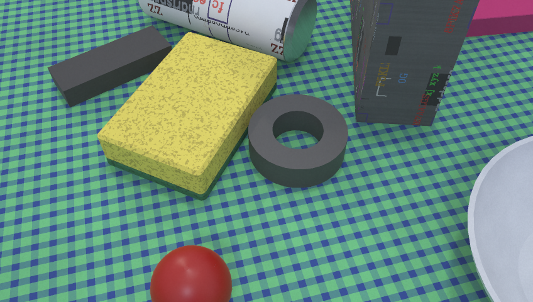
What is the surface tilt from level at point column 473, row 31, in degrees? 90°
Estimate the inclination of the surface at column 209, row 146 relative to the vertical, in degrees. 89°
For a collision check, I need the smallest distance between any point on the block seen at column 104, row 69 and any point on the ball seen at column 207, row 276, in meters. 0.154 meters
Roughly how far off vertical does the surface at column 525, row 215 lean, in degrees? 52°
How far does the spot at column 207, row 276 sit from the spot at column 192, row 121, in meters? 0.106 meters
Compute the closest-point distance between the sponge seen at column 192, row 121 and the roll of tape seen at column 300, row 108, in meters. 0.003 meters
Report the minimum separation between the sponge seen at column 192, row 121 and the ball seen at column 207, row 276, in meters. 0.043 meters
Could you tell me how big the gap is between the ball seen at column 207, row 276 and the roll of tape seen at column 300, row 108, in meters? 0.067 meters
